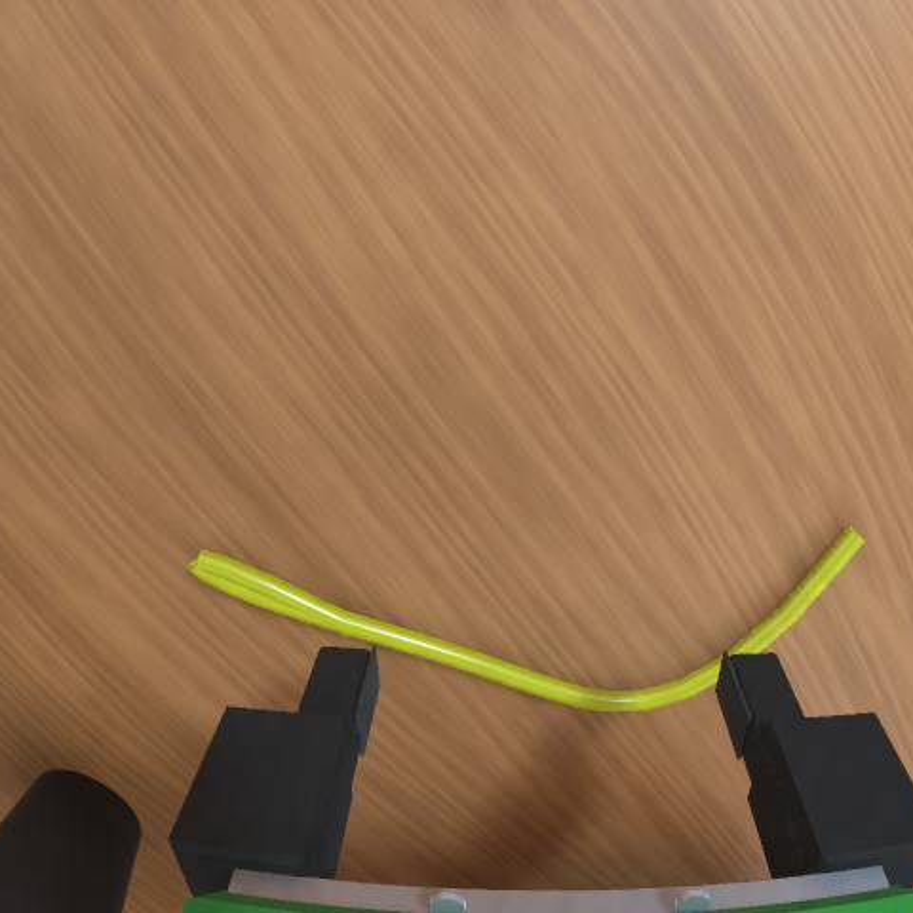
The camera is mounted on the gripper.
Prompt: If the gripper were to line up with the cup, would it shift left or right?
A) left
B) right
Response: A) left

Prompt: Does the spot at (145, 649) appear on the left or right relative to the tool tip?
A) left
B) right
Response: A) left

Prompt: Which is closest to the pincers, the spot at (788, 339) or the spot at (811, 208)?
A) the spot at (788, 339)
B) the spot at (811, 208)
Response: A) the spot at (788, 339)

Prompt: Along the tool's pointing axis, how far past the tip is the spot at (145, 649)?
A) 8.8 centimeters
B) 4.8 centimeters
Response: B) 4.8 centimeters

